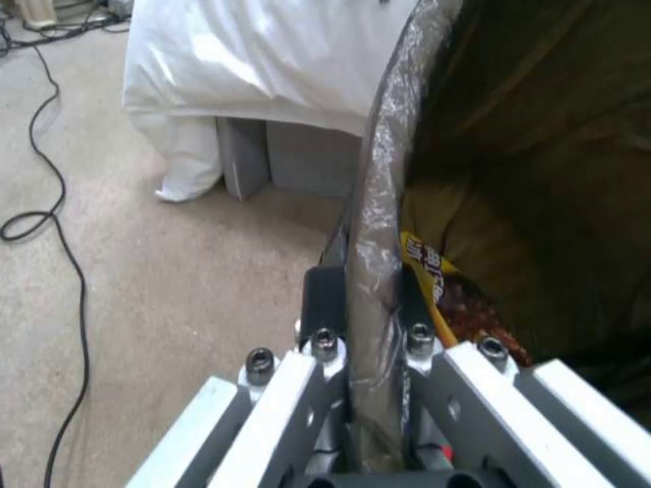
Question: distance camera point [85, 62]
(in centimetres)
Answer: I'd estimate 123.4 cm.

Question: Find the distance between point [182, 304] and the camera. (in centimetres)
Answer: Somewhere near 64.5 cm.

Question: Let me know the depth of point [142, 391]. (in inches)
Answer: It's about 21.5 in away.

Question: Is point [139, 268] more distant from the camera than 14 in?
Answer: yes

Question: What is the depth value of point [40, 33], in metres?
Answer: It's about 1.365 m away.

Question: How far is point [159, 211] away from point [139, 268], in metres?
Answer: approx 0.140 m

